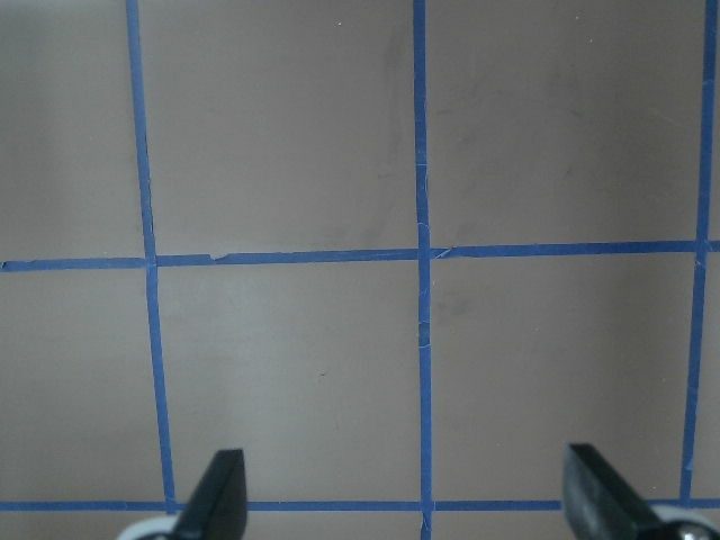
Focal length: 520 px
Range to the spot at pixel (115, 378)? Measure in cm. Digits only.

48.5

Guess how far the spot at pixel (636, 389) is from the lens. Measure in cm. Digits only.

46.1

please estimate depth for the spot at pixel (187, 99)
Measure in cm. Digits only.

44.8

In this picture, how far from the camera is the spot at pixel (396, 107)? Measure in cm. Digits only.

43.9

